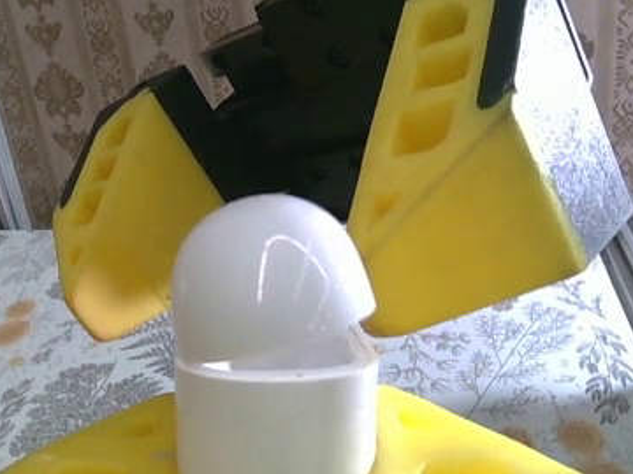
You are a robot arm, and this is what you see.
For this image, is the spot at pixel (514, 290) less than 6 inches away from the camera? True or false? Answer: True.
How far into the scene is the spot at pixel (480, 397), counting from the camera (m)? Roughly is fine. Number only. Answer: 0.49
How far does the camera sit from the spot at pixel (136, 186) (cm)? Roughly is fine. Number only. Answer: 17
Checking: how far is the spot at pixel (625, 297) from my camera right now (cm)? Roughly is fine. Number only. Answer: 59
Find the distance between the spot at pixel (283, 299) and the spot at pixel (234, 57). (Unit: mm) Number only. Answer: 141
